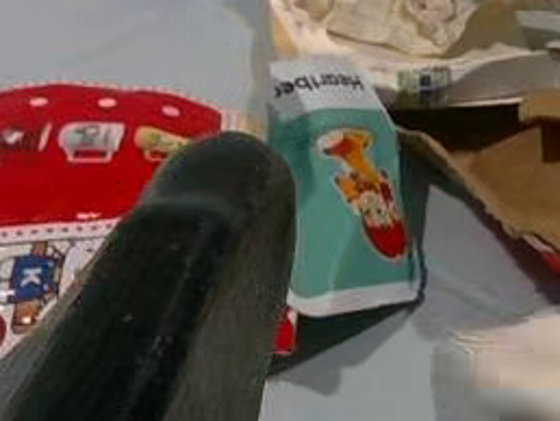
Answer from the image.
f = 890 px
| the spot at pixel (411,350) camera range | 241 mm |
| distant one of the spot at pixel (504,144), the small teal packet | the spot at pixel (504,144) |
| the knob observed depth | not visible |
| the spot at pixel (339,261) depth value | 239 mm |
